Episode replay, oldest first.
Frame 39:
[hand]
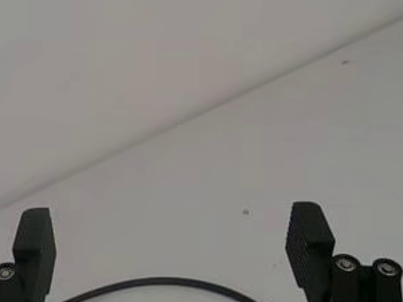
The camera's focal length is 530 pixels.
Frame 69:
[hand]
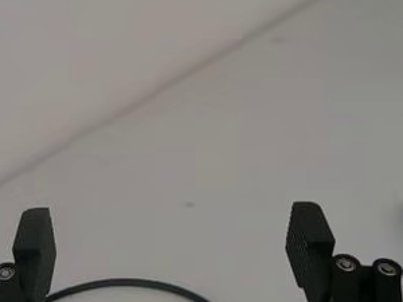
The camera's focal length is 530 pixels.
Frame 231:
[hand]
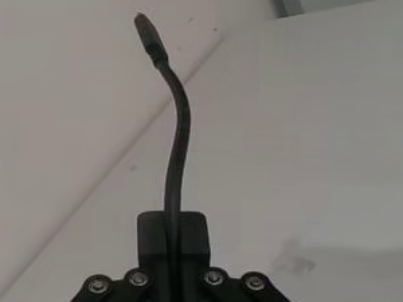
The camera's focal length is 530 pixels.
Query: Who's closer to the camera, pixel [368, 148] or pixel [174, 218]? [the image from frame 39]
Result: Pixel [174, 218] is closest.
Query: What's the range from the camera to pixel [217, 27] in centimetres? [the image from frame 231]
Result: I'd say 87.7 cm.
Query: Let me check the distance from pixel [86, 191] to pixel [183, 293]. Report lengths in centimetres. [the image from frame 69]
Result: It's about 15.2 cm.
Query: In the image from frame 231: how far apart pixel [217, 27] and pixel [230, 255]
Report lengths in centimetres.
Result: 51.8 cm or so.
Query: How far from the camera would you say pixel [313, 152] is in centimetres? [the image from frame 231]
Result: About 55.4 cm from the camera.
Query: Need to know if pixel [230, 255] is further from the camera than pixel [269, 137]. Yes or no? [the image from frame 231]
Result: no
